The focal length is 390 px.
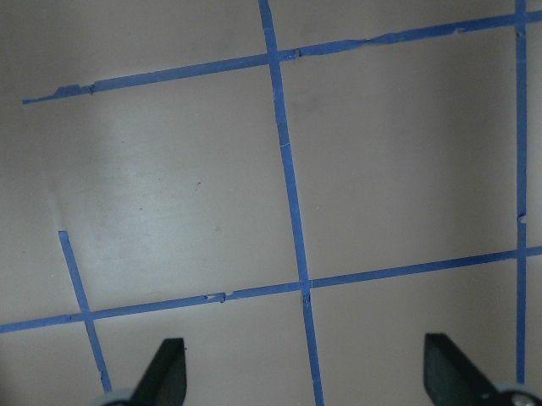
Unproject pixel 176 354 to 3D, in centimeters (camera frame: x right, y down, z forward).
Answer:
(-3.2, 5.1, 13.3)

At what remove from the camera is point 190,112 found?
1.275ft

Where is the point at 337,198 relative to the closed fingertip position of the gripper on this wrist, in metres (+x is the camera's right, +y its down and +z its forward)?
(0.056, -0.063, 0.251)

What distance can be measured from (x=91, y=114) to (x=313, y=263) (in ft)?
0.897

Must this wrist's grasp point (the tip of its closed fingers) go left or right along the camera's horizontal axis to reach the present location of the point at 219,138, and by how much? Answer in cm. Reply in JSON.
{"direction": "left", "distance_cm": 6.5}

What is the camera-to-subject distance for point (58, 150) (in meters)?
0.397

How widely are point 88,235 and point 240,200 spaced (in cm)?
16.6

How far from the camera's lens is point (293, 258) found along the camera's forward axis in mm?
426

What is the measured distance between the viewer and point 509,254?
0.427 m

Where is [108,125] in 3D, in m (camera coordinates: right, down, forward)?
(-0.163, -0.077, 0.391)

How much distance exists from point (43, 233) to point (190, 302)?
0.564 ft

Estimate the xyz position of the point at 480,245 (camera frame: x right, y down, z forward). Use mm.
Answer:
(224, 46, 424)

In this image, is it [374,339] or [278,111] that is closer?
[278,111]

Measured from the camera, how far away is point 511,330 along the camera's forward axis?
45.0 centimetres

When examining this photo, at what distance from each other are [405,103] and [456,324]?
0.256 meters

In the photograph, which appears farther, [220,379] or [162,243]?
[220,379]

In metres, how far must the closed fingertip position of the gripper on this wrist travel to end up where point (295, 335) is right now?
0.304

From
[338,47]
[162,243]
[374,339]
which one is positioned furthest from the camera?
[374,339]

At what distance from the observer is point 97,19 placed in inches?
14.46

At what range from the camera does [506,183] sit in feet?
1.339

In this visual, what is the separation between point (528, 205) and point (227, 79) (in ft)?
1.110

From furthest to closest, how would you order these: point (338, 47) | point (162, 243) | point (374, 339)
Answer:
point (374, 339) > point (162, 243) > point (338, 47)

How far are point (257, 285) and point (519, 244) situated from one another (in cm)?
28.7

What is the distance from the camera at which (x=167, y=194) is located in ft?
1.340

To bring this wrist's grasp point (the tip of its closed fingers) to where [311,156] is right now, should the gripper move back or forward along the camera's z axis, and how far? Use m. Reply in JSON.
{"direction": "forward", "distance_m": 0.240}

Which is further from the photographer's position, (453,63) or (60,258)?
(60,258)

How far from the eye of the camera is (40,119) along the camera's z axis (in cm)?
38.9
